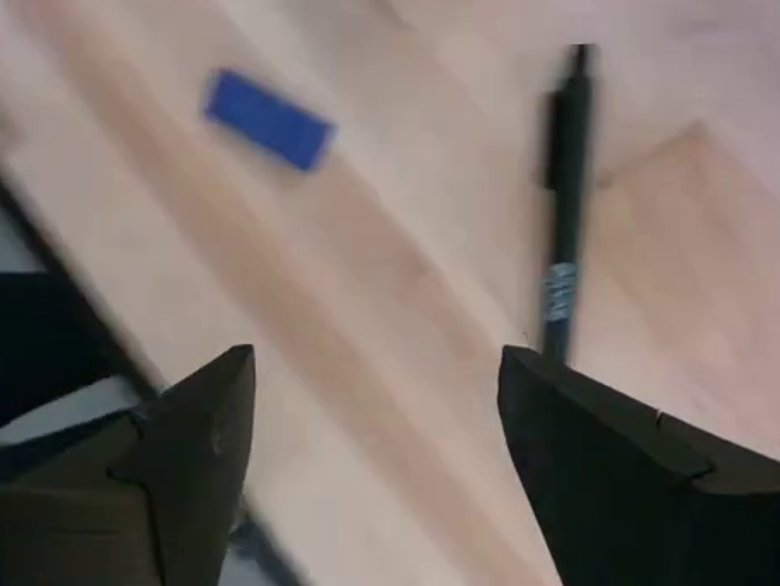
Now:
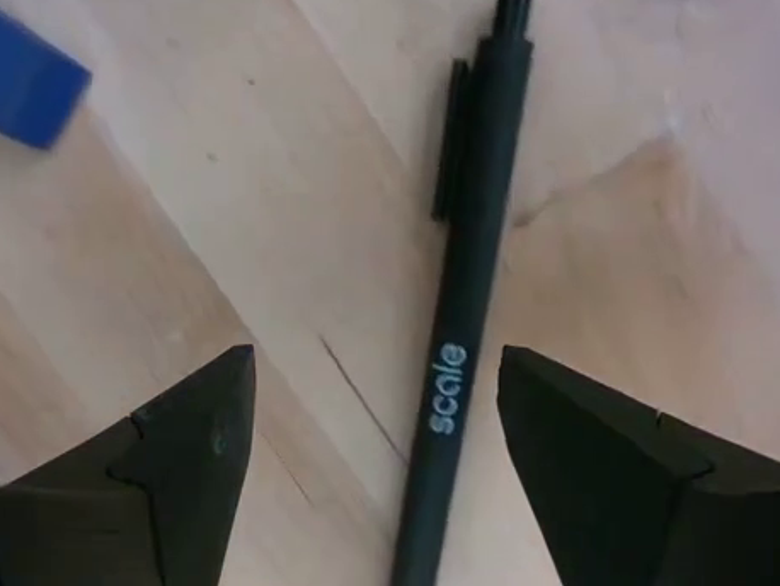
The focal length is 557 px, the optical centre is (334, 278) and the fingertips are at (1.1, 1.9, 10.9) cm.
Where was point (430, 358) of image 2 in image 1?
[545, 275]
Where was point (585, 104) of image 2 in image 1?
[640, 105]
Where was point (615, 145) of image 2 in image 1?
[663, 128]
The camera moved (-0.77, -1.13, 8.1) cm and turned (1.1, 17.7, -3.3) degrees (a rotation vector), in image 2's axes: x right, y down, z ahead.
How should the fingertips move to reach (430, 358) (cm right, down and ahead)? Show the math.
In image 1: (545, 275)
Lens distortion: small
With the camera's turn undone = (545, 275) rotated by (-1.1, -17.7, 3.3) degrees = (363, 292)
Disparity in x = 363 - 430 = -67 px
Pixels from centre = 363 - 334 = 29 px
Depth = (focal length * move right - pixels from centre * move ahead) / disparity = (557 * (-0.77) - 29 * 8.1) / (-67) = (-428.89 - 234.9) / (-67) = -663.79 / (-67) = 9.9 cm
Right of the camera = (x - centre x) * depth / focal length = (430 - 334) * 9.9 / 557 = 1.7 cm
Down from the camera = (y - centre y) * depth / focal length = (358 - 278) * 9.9 / 557 = 1.4 cm
Offset = (right, down, depth) - fingertips = (1.7, 1.4, 9.9) - (1.1, 1.9, 10.9) = (0.6, -0.5, -1.0) cm
Between the fingers? yes
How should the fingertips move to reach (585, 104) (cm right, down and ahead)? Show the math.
In image 1: (640, 105)
Lens distortion: small
With the camera's turn undone = (640, 105) rotated by (-1.1, -17.7, 3.3) degrees = (450, 146)
Disparity in x = 450 - 585 = -135 px
Pixels from centre = 450 - 334 = 116 px
Depth = (focal length * move right - pixels from centre * move ahead) / disparity = (557 * (-0.77) - 116 * 8.1) / (-135) = (-428.89 - 939.6) / (-135) = -1368.49 / (-135) = 10.1 cm
Right of the camera = (x - centre x) * depth / focal length = (585 - 334) * 10.1 / 557 = 4.6 cm
Down from the camera = (y - centre y) * depth / focal length = (104 - 278) * 10.1 / 557 = -3.2 cm
Offset = (right, down, depth) - fingertips = (4.6, -3.2, 10.1) - (1.1, 1.9, 10.9) = (3.5, -5.1, -0.8) cm
Between the fingers? no
